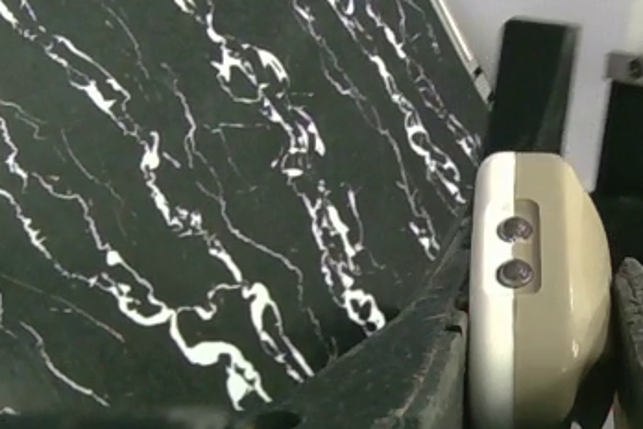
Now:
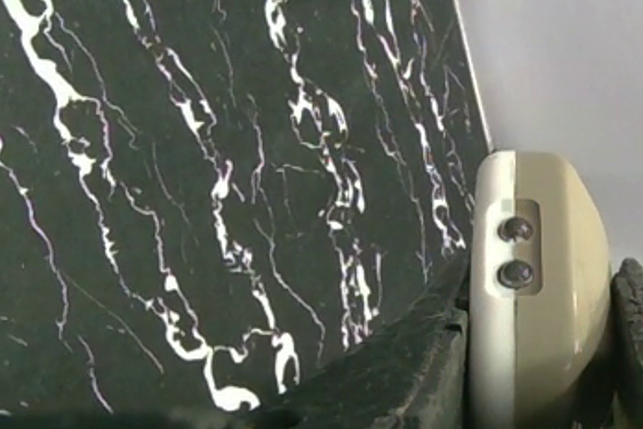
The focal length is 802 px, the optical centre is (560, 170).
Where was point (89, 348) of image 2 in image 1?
[35, 331]
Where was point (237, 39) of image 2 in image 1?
[136, 12]
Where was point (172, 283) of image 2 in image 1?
[115, 258]
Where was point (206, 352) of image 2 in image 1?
[168, 315]
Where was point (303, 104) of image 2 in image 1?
[230, 61]
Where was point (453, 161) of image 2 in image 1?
[424, 86]
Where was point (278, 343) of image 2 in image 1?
[249, 293]
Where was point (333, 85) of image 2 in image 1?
[261, 37]
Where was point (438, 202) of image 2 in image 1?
[414, 129]
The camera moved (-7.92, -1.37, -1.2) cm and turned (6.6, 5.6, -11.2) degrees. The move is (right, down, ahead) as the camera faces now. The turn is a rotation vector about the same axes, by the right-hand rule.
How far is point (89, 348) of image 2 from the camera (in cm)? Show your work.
In image 1: (35, 331)
Lens distortion: too large to triangulate
Estimated depth: about 31.9 cm
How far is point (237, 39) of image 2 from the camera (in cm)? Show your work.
In image 1: (136, 12)
Lens distortion: small
Corrected for the turn = (136, 12) rotated by (-6.6, -5.6, 11.2) degrees = (74, 10)
Shift in x = 74 - 237 = -163 px
Pixels from centre = 74 - 560 = -486 px
Depth = (focal length * move right - pixels from centre * move ahead) / shift = (802 * (-7.92) - (-486) * (-1.2)) / (-163) = (-6351.84 - 583.2) / (-163) = -6935.04 / (-163) = 42.5 cm
